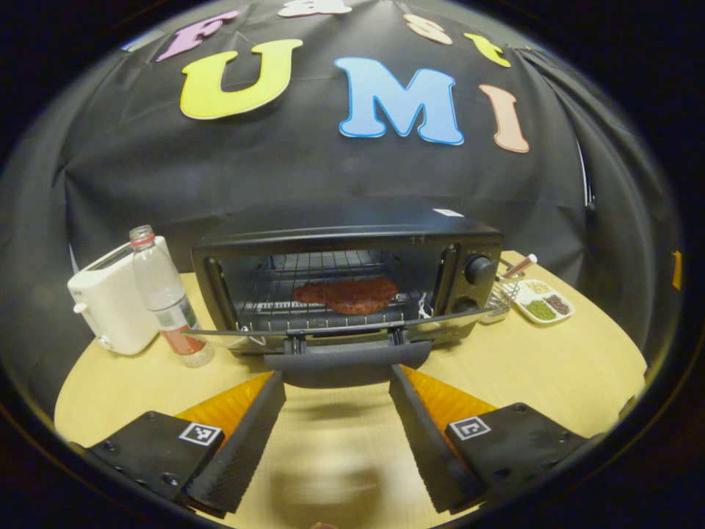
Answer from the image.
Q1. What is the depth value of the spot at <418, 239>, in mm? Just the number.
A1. 232

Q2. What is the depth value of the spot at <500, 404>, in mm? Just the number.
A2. 210

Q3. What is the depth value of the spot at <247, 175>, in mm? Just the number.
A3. 494

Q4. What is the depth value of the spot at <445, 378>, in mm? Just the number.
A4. 271

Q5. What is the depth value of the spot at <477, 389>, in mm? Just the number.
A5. 243

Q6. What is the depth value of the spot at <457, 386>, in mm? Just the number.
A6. 255

